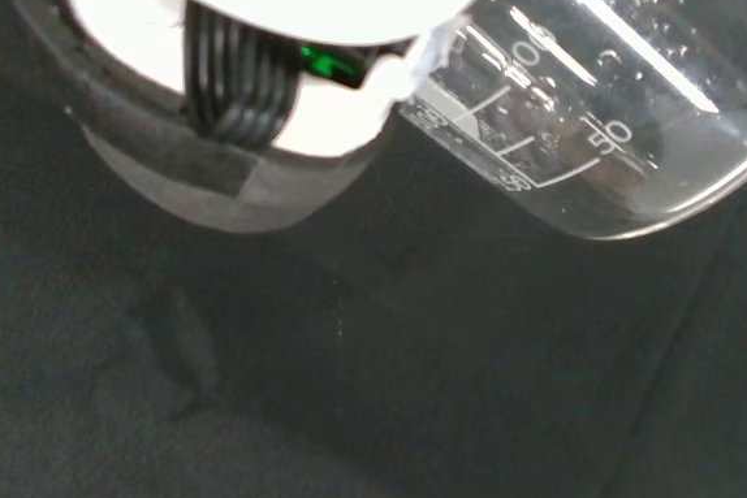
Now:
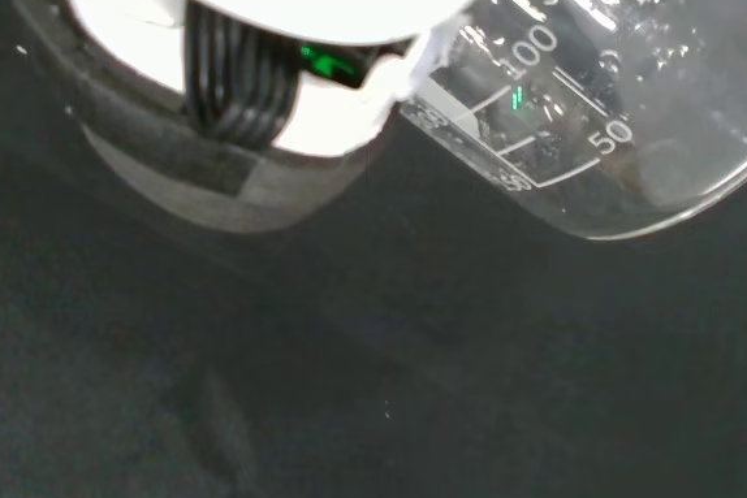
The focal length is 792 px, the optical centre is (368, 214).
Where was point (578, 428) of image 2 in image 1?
[502, 345]
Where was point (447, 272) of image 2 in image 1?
[400, 203]
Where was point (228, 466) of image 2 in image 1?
[191, 375]
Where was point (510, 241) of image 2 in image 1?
[459, 176]
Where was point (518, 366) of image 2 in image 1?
[456, 290]
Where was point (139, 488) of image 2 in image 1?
[107, 394]
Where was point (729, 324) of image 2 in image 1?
[637, 258]
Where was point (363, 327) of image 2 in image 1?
[322, 251]
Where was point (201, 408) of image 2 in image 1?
[167, 322]
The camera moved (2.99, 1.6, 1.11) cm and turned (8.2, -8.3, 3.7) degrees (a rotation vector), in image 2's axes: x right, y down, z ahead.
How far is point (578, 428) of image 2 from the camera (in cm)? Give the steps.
Same point in image 1: (502, 345)
Lens distortion: small
Without the rotation = (502, 345) rotated by (-8.2, 8.3, -3.7) degrees = (644, 459)
Disparity in x = 644 - 578 = 66 px
Pixels from centre = 644 - 368 = 276 px
Depth = (focal length * move right - pixels from centre * move ahead) / disparity = (792 * 2.99 - 276 * 1.11) / 66 = (2368.08 - 306.36) / 66 = 2061.72 / 66 = 31.2 cm
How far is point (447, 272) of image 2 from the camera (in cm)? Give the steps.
Same point in image 1: (400, 203)
Lens distortion: small
Without the rotation = (400, 203) rotated by (-8.2, 8.3, -3.7) degrees = (520, 312)
Disparity in x = 520 - 447 = 73 px
Pixels from centre = 520 - 368 = 152 px
Depth = (focal length * move right - pixels from centre * move ahead) / disparity = (792 * 2.99 - 152 * 1.11) / 73 = (2368.08 - 168.72) / 73 = 2199.36 / 73 = 30.1 cm
